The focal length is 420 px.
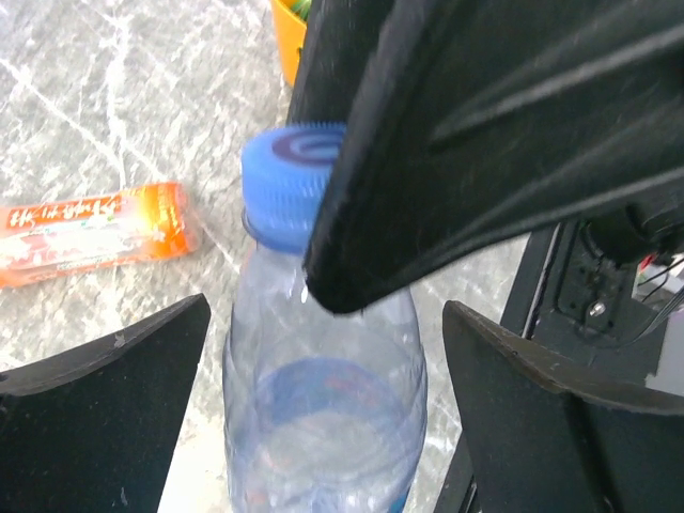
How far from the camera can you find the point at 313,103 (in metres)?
0.090

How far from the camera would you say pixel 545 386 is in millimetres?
76

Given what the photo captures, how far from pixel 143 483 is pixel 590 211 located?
0.117 m

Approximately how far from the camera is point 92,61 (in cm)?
44.9

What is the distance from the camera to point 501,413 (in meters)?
0.095

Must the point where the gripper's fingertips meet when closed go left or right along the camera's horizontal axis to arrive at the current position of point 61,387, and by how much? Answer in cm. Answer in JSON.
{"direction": "left", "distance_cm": 4.4}

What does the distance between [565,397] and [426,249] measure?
0.110 ft

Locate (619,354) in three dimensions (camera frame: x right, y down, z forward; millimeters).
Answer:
(268, 91, 397)

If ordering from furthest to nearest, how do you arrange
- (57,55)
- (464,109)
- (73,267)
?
(57,55), (73,267), (464,109)

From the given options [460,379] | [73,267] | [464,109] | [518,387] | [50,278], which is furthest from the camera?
[50,278]

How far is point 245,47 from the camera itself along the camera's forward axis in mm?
478

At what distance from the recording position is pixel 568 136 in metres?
0.065

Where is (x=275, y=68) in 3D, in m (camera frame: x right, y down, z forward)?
(-0.074, -0.216, 0.472)

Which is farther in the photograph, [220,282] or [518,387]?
[220,282]

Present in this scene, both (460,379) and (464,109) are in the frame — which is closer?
(464,109)

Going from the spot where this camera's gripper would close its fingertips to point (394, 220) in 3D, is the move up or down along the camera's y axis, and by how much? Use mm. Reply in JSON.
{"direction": "up", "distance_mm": 24}

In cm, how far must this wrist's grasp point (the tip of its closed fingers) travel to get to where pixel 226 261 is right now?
26.1

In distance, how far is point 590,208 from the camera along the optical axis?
2.75 inches

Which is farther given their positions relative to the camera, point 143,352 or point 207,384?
point 207,384

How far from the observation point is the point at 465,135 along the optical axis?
0.061 metres

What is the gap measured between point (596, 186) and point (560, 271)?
396 mm

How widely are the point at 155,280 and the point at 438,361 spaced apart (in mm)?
267

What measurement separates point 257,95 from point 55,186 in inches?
8.69

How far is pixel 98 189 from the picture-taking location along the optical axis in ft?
1.312

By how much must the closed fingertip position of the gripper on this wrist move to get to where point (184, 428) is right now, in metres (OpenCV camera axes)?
(-0.121, 0.120, 0.189)

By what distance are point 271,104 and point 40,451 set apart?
43.7 centimetres

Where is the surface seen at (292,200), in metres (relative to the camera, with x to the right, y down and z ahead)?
(-0.009, -0.010, 0.074)
